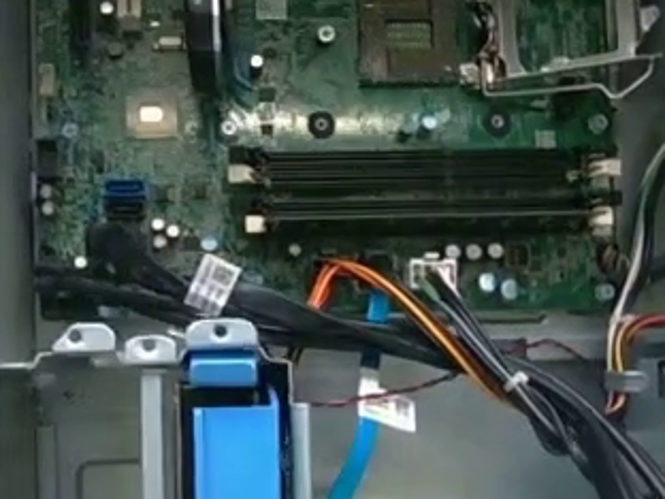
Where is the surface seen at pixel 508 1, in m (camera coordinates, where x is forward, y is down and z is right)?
(0.377, -0.103, 0.072)

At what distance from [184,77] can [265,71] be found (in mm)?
34

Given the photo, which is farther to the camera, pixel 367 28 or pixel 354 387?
pixel 367 28

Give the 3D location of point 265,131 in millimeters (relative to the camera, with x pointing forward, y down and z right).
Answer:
(361, -49, -29)

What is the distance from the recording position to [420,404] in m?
0.371

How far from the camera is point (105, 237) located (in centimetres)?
30.3

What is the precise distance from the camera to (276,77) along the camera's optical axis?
365mm

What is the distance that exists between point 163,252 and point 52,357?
14.5 centimetres

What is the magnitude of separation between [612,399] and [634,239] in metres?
0.069

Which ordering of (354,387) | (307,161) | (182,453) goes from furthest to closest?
(307,161) > (354,387) > (182,453)

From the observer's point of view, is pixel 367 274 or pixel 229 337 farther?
pixel 367 274

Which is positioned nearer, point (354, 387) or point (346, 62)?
point (354, 387)

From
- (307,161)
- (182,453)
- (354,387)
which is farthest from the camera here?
(307,161)

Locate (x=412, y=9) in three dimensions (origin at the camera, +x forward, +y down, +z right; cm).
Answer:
(37.5, -10.0, 3.3)

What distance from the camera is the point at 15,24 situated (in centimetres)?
32.6

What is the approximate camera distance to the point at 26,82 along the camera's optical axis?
13.41 inches

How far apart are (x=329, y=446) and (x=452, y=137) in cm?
14.1

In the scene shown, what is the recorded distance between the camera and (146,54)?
0.360 meters

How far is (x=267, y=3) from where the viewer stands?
369 mm

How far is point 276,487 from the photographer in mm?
204

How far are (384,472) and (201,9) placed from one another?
0.665 feet

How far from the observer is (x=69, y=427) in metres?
0.347

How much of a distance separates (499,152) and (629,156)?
0.212 feet
